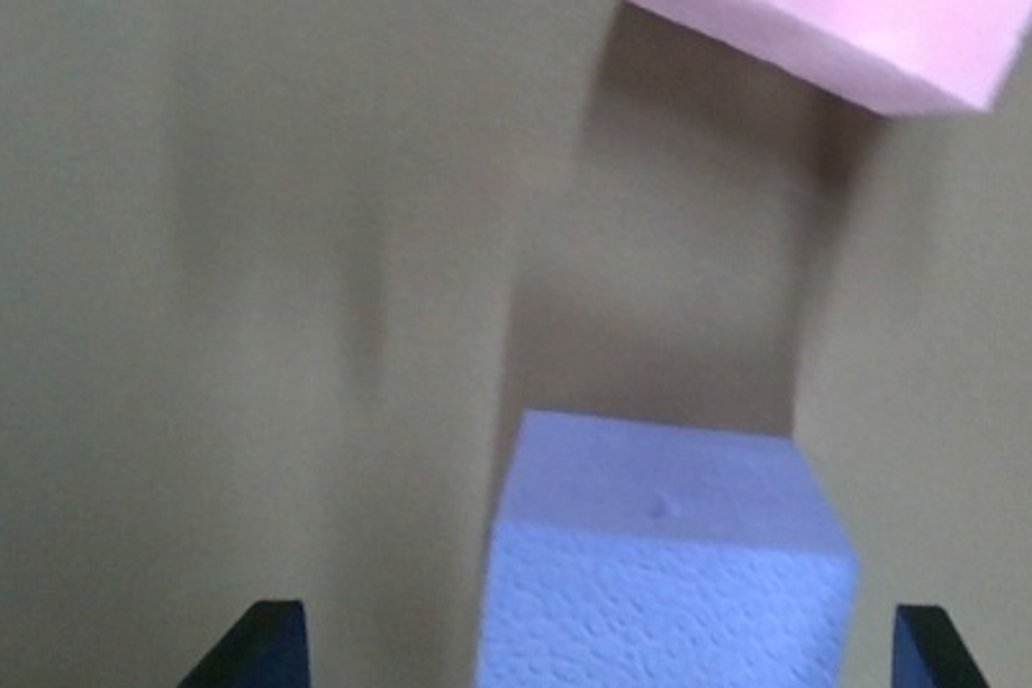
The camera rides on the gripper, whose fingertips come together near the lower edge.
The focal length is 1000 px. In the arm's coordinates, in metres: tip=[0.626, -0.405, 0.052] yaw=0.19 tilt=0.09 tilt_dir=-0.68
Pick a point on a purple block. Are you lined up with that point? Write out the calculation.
Purple block: at (658, 673)
Spot straight below the gripper: (600, 661)
Error right in the image: about 0.010 m
Error up in the image: about -0.003 m
Image right, in the arm's axes = (cos(yaw), sin(yaw)) = (cos(0.19), sin(0.19)) = (0.982, 0.189)
Image up, in the arm's axes = (-sin(yaw), cos(yaw)) = (-0.189, 0.982)
Move = error right * image right + error up * image up = 0.010 * (0.982, 0.189) + (-0.003) * (-0.189, 0.982) = (0.010, -0.001) m
New position = tip + move = (0.626, -0.405) + (0.010, -0.001) = (0.636, -0.406) m
Distance to move = sqrt(0.010^2 + (-0.001)^2) = 0.010 m
Lined up (within 0.02 m)? 0.010 < 0.02, so yes
